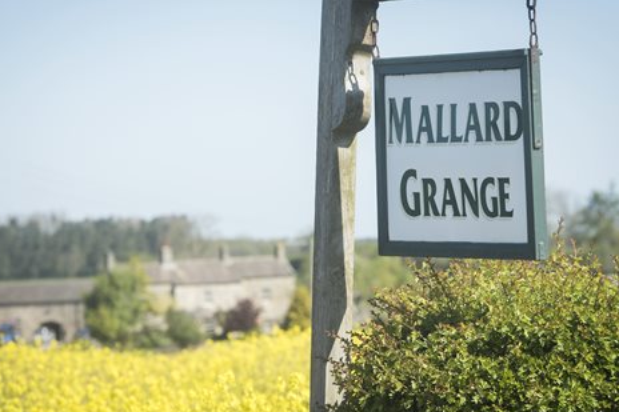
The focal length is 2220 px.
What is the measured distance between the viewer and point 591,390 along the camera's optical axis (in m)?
11.6

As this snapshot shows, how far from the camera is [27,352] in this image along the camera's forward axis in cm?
3180

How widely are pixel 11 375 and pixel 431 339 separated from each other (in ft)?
57.8

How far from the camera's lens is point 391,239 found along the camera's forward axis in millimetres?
13184

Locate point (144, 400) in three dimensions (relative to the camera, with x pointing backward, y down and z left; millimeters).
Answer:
(-25008, 2199, 1860)

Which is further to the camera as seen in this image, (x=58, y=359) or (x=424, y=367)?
(x=58, y=359)

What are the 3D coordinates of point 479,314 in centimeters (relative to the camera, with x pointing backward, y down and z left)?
(-1277, 62, -98)

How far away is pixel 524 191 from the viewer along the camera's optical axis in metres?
12.3

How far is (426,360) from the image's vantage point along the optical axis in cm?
1221

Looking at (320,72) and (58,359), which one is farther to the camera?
(58,359)

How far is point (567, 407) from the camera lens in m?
11.4

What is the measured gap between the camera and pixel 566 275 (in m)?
13.7

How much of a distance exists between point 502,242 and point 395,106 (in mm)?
1192

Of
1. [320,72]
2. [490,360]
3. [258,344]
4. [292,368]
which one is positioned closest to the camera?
[490,360]

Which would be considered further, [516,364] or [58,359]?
[58,359]

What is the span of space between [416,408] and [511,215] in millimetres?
1212

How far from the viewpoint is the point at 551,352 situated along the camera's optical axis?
465 inches

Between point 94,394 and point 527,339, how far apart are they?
16.2 m

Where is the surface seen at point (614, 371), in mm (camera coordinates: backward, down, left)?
(-11717, 874, -1610)

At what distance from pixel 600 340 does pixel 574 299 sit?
0.83 m

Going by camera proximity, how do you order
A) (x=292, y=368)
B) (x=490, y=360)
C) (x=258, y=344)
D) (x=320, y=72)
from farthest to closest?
1. (x=258, y=344)
2. (x=292, y=368)
3. (x=320, y=72)
4. (x=490, y=360)

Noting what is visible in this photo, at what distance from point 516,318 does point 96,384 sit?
18264 millimetres

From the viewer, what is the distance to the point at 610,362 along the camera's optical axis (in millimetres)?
11717
